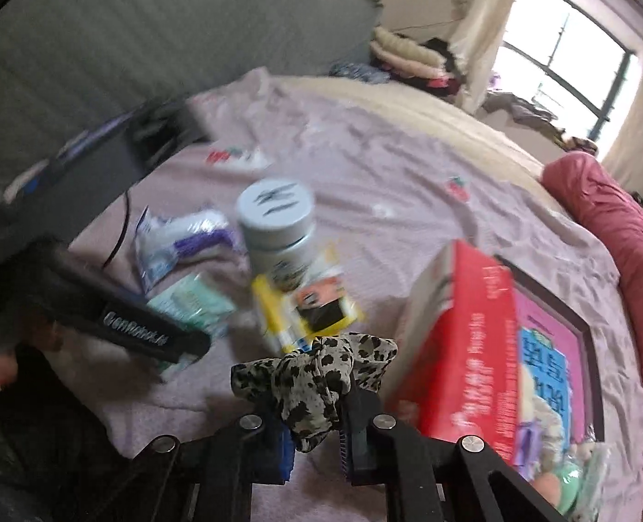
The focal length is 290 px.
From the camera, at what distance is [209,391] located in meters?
0.17

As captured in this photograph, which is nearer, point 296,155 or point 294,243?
point 294,243

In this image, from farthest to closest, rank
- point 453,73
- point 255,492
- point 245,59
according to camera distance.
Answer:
1. point 453,73
2. point 245,59
3. point 255,492

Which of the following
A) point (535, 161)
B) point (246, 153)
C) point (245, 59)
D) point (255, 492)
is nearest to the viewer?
point (255, 492)

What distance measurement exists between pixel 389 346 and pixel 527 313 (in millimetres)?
286

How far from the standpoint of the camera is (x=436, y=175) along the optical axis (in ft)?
1.63

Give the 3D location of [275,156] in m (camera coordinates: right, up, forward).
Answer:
(-0.069, 0.160, 0.412)

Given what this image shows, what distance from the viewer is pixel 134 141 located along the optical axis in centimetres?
8.7

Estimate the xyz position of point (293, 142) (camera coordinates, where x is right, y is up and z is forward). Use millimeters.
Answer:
(-47, 203, 458)

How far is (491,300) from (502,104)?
9.719ft

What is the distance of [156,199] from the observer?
28.4 cm

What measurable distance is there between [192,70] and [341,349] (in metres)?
0.80

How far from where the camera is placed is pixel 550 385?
0.23 meters

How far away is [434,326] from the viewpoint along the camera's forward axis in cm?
15.6

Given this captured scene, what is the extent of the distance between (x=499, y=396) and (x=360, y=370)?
8.2 centimetres

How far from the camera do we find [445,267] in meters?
0.19

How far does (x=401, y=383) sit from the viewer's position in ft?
0.50

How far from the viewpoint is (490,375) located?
128 mm

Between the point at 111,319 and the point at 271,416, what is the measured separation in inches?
2.64

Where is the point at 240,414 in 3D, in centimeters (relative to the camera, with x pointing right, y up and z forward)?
(-5.3, -9.9, 16.1)

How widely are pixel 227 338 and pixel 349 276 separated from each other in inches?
5.13

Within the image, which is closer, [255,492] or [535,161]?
[255,492]

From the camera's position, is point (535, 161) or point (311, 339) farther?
point (535, 161)
